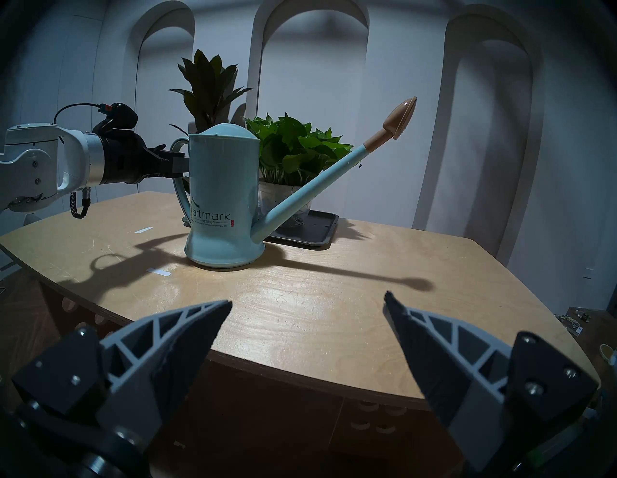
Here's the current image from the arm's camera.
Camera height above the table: 199 mm.
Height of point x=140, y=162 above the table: 168 mm.
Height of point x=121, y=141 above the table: 200 mm.
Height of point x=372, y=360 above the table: 0 mm.
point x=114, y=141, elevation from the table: 200 mm.
